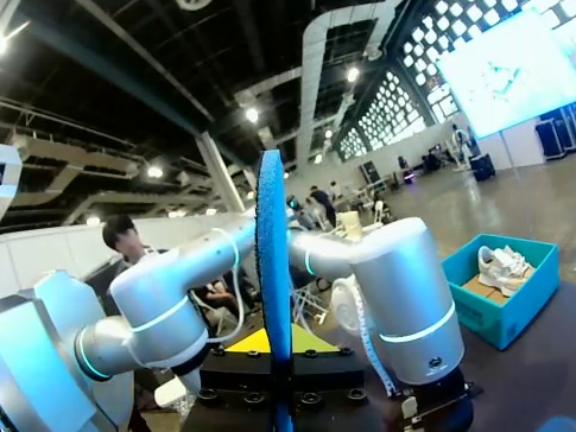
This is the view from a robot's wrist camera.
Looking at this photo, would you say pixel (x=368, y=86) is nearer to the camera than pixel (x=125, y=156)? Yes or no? No.
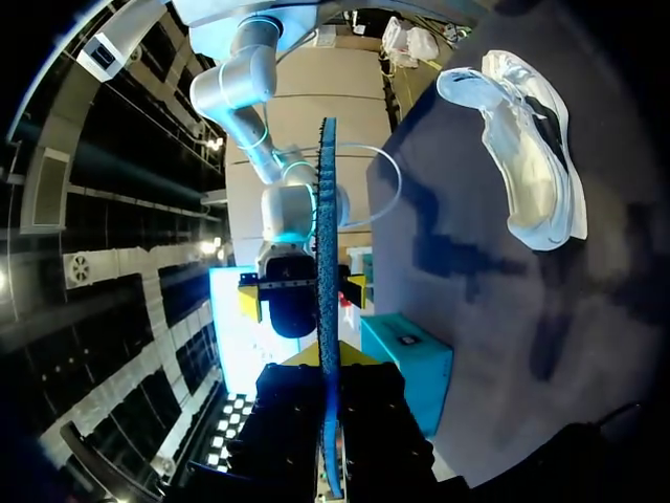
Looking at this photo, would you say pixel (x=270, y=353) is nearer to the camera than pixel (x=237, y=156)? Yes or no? Yes.
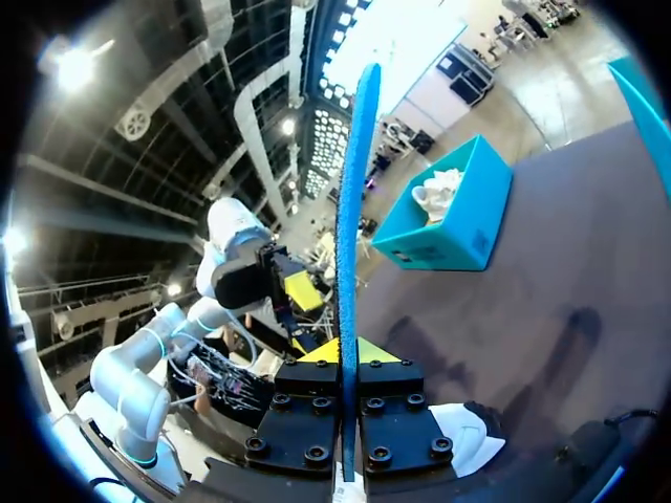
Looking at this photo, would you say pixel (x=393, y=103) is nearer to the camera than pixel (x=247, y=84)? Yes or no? Yes.
